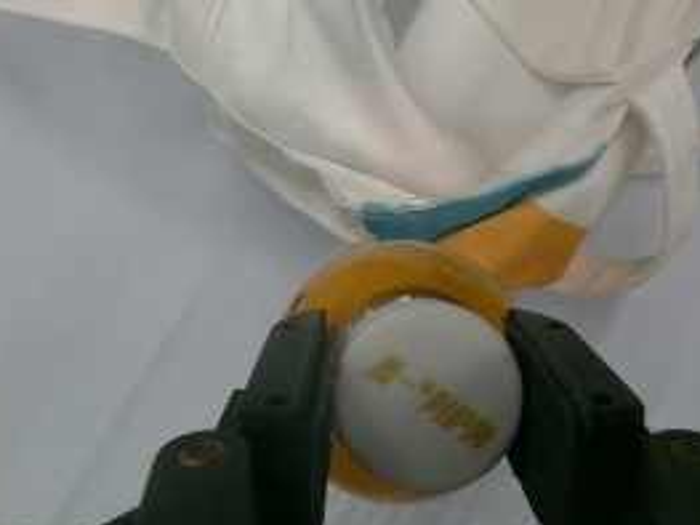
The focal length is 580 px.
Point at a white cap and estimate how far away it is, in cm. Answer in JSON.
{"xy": [427, 377], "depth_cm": 9.1}
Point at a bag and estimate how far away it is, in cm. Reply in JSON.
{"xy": [453, 91], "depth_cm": 29.4}
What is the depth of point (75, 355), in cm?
29.0
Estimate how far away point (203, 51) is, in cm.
25.8
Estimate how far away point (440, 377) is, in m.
0.09
